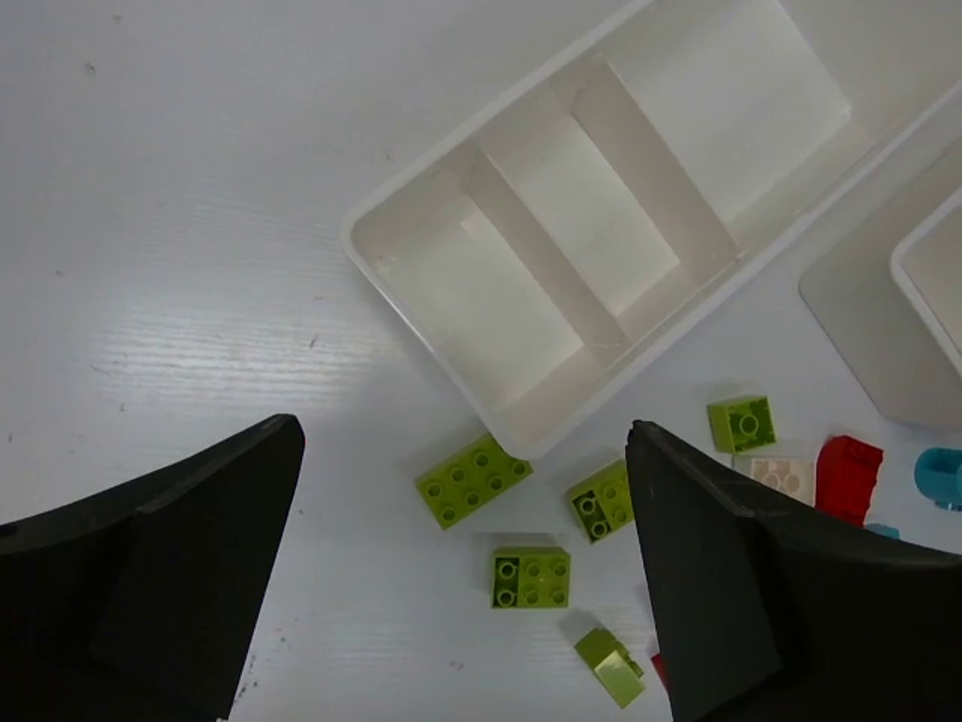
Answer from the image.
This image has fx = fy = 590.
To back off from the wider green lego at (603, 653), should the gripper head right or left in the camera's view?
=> Left.
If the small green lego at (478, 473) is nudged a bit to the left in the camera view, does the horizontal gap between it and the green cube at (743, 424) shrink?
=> No.
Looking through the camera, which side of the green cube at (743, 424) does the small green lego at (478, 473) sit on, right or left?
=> Left.
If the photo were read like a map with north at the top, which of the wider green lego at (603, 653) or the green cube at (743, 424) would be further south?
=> The wider green lego.
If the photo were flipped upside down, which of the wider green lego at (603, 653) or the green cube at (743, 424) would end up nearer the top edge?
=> The wider green lego.
